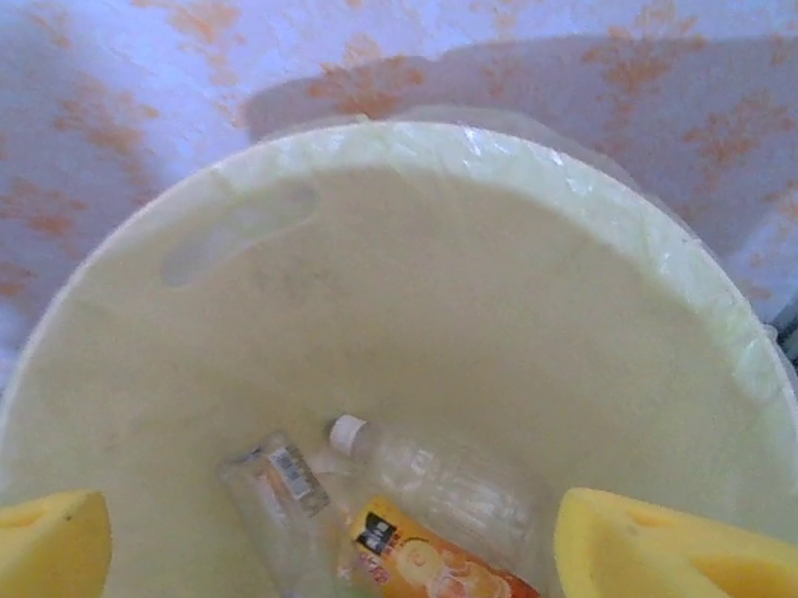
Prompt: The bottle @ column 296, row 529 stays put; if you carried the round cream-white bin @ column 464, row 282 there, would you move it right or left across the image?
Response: left

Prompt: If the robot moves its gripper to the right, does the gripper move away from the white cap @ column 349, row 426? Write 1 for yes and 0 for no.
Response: 0

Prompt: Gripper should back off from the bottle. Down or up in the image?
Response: up

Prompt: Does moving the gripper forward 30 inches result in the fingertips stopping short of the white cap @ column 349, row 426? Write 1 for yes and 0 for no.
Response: 0

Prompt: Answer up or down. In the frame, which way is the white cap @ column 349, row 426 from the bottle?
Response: up

